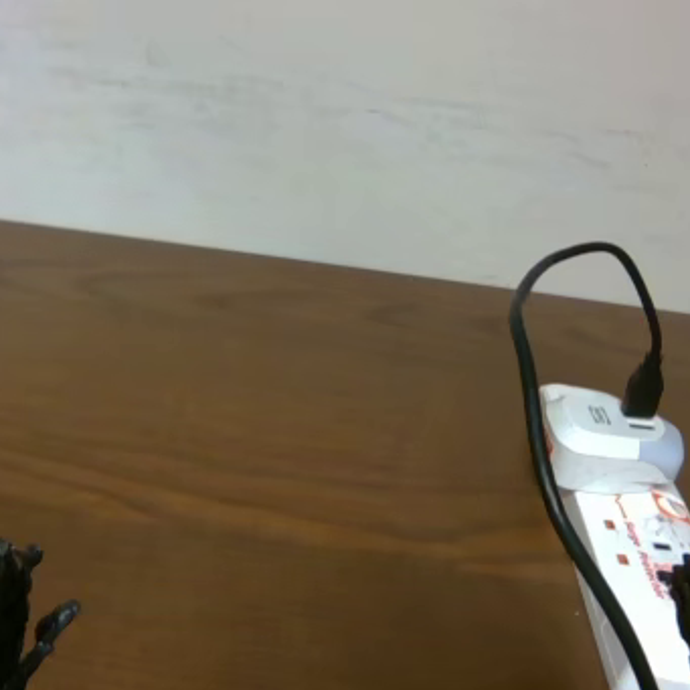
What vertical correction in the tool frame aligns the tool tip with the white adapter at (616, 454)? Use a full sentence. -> For the arm to point straight at the white adapter at (616, 454), its up/down shift in the gripper's own frame is 0.110 metres down.
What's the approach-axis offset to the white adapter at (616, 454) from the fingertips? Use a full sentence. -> The forward distance from the fingertips along the approach axis to the white adapter at (616, 454) is 0.212 metres.
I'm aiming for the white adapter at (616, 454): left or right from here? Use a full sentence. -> With the gripper as reference, the white adapter at (616, 454) sits to the right.
